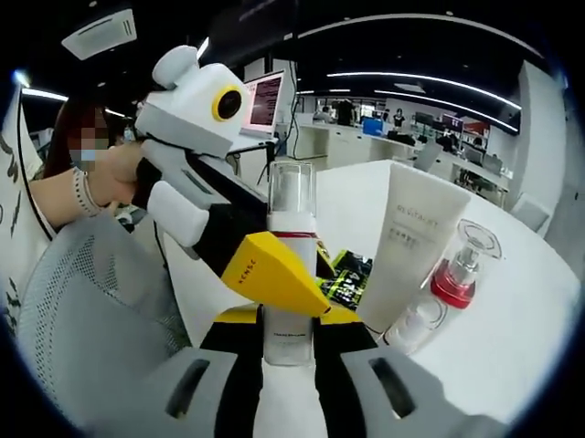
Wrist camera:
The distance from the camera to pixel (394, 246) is 0.128 metres.
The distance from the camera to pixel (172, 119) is 0.087 metres.
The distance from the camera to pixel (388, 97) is 4.181 metres.
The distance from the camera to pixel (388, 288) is 0.138 metres.
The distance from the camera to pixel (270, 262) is 0.076 metres.
